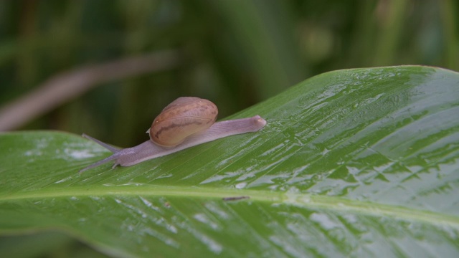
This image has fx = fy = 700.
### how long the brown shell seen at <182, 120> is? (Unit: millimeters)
17 millimetres.

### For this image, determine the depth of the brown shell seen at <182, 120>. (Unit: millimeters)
163 millimetres.

